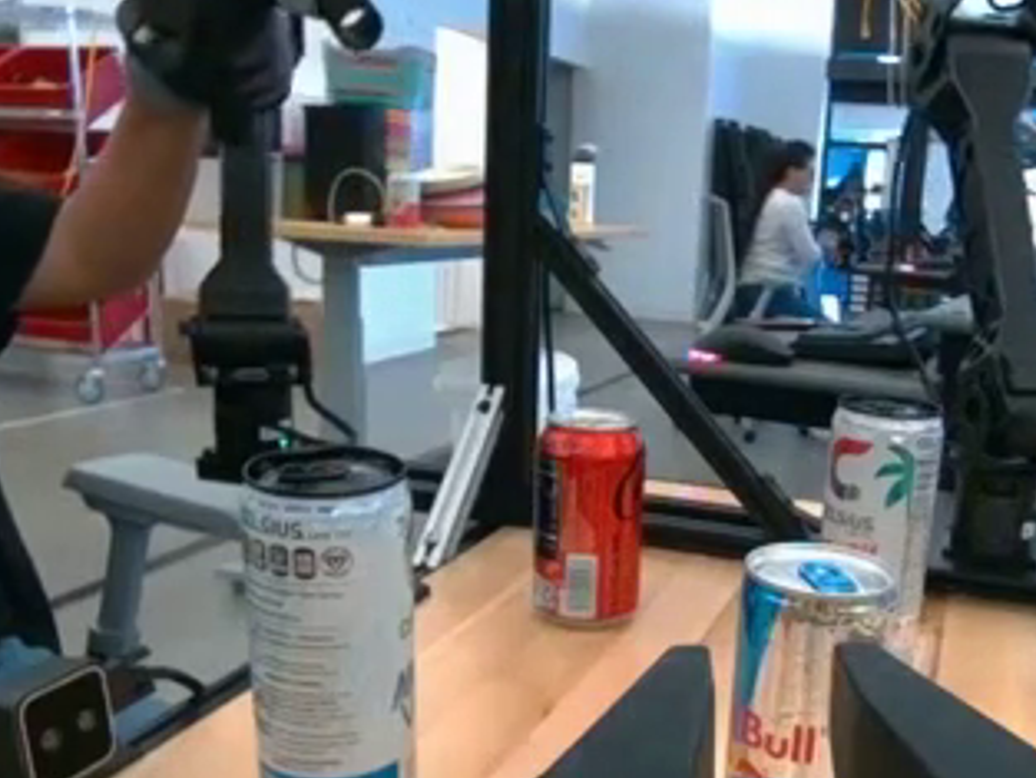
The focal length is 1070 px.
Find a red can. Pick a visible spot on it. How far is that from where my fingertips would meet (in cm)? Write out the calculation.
Where the fingertips would meet: at (784, 684), depth ~ 10.9 cm
Red can: at (590, 475), depth ~ 59.8 cm
Ahead = object depth - fingertip depth = 59.8 - 10.9 = 48.9 cm
Right of the fingertips ~ -6.0 cm
Down from the fingertips ~ -3.4 cm
Distance = sqrt(ahead**2 + right**2 + down**2) = sqrt(48.9**2 + (-6.0)**2 + (-3.4)**2) = 49.4 cm
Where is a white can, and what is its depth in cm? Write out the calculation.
Pixel: (875, 504)
Opposite edges: (826, 520), (931, 531)
Span in pixels = sqrt((931 - 826)**2 + (531 - 520)**2) = 106 px
Real span ~ 5.5 cm
Depth = focal length * real span / span in pixels = 1070 * 5.5 / 106 = 55.5 cm
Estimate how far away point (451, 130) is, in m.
2.81
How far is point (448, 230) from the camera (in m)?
2.13
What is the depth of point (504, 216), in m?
0.75
